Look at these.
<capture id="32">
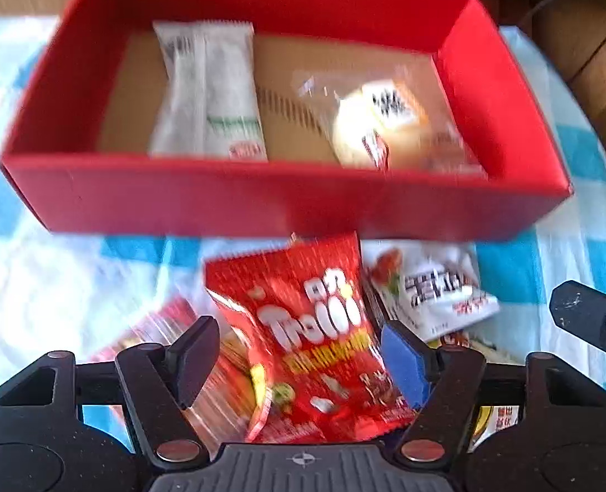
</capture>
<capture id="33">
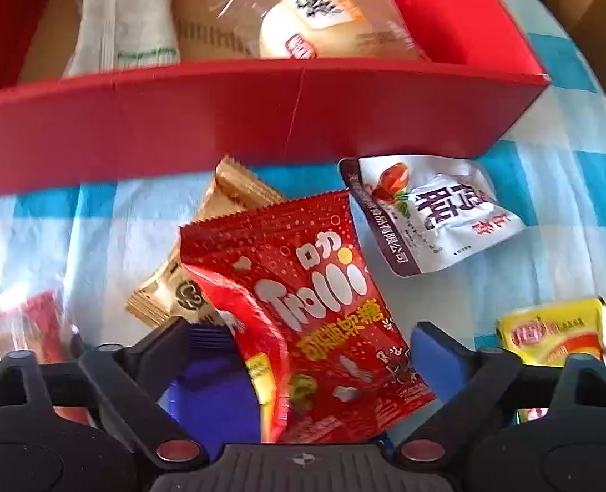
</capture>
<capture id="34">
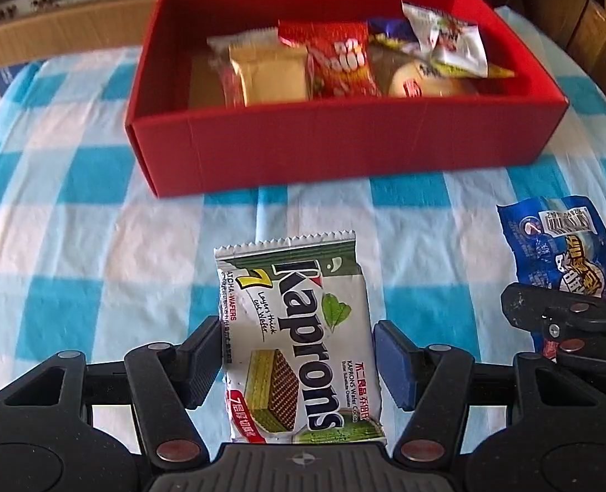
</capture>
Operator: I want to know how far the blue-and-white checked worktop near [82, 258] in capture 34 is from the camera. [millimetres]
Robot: 238 millimetres
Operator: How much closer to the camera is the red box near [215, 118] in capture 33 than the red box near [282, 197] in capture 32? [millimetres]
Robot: 32 millimetres
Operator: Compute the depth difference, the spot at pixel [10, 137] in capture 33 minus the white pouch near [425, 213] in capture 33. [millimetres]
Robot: -59 millimetres
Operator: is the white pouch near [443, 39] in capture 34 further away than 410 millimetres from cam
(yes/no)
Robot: No
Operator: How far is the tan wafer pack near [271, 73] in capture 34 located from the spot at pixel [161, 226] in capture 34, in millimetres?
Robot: 120 millimetres
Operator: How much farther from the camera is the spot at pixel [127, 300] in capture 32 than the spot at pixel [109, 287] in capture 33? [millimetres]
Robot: 33 millimetres
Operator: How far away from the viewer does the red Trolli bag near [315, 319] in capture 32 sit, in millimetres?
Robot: 188 millimetres
